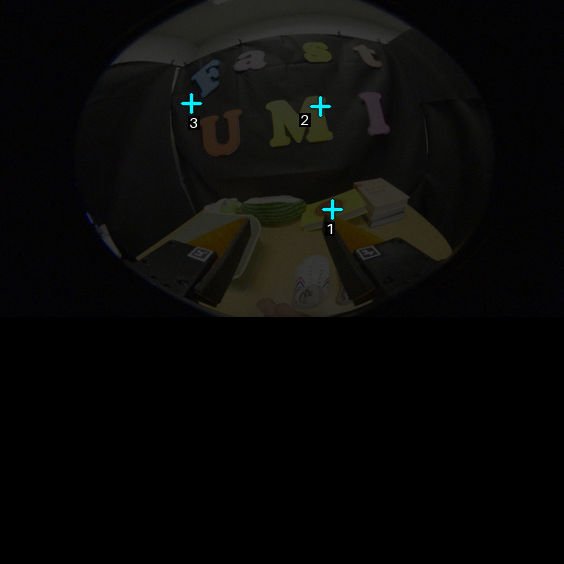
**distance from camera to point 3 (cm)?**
approx. 75.5 cm

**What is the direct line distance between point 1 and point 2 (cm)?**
approx. 59.7 cm

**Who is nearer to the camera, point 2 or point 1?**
point 1

